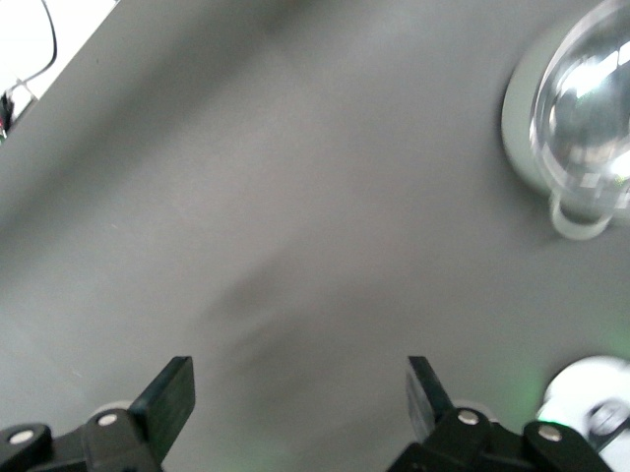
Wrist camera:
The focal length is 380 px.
> Need depth of the spot at column 90, row 451 from the camera. (in centimetres) A rough figure will do.
around 10 cm
> Is the spot at column 64, row 387 nearer to the point the photo was taken from than the spot at column 334, row 116?
no
> As seen in the photo, which lies farther from the camera: the spot at column 30, row 332 or the spot at column 372, row 119?
the spot at column 30, row 332
